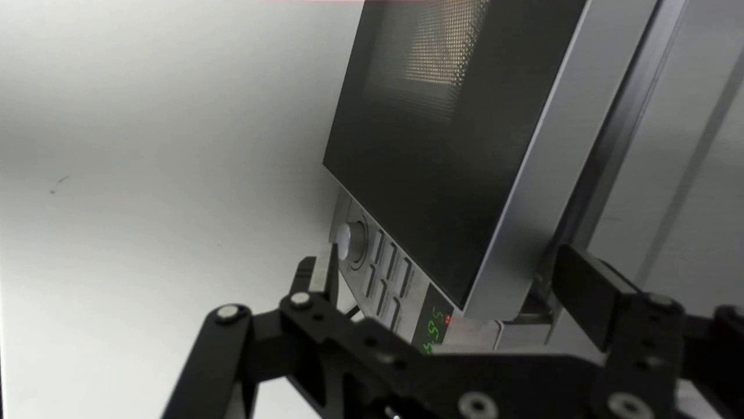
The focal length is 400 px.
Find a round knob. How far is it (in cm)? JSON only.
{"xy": [350, 236], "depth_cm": 30.2}
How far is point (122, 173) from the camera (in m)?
0.325
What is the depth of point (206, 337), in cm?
9.8
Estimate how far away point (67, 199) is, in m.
0.320
